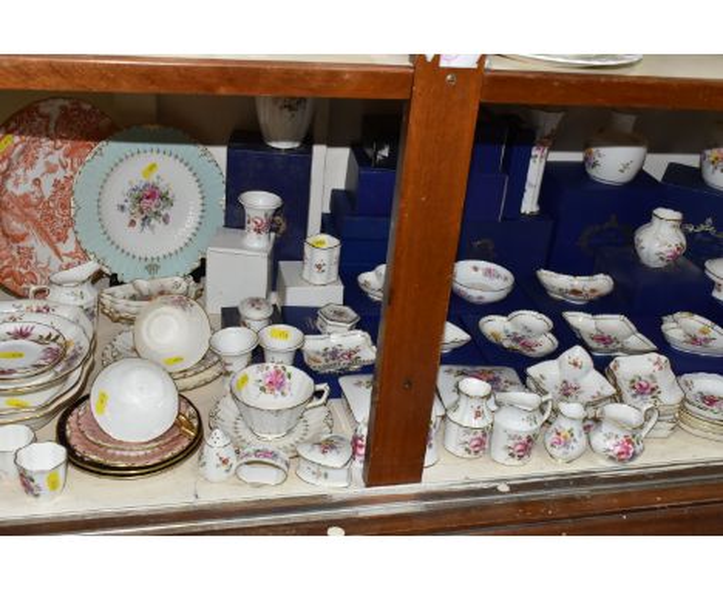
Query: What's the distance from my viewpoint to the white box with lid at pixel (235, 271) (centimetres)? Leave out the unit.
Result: 188.1
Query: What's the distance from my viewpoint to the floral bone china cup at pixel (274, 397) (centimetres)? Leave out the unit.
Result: 171.8
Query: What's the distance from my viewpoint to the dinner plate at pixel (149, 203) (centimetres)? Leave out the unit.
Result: 191.1
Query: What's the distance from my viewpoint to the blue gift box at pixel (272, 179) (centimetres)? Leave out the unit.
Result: 189.3
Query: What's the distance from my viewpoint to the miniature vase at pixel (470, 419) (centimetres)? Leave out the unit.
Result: 168.8
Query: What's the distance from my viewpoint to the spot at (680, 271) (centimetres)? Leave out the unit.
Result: 196.7
